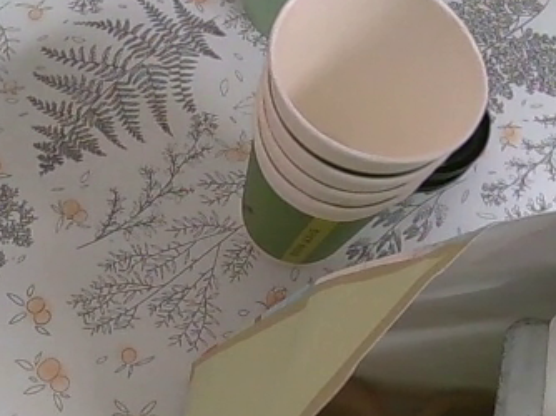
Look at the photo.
[INFO] the surface at <72, 42> distance from lens: 424 mm
[INFO] depth gap the surface at <262, 37> vs the surface at <20, 215>: 88 mm
[INFO] distance between the surface at <20, 215> and the surface at <132, 232>: 65 mm
[INFO] the surface at <143, 400> z distance from camera: 338 mm
